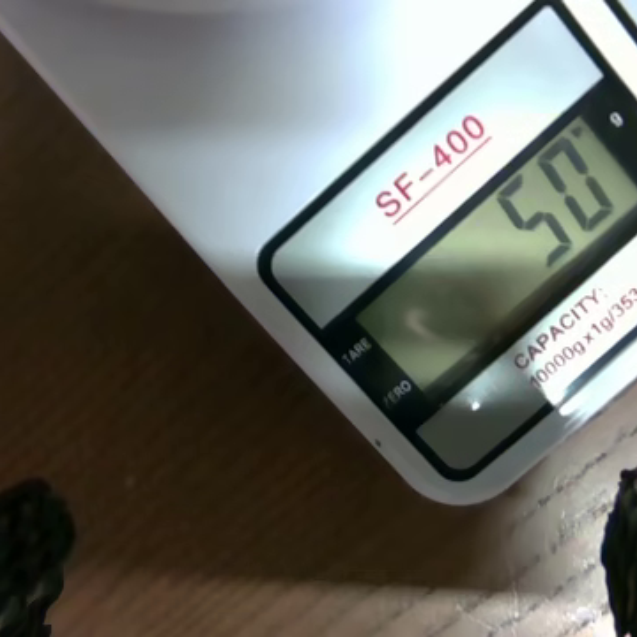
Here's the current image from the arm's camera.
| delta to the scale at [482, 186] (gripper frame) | Right: 25 mm; up: 49 mm; forward: 28 mm |
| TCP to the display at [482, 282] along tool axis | 23 mm |
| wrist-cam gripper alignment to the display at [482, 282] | Right: 25 mm; up: 34 mm |
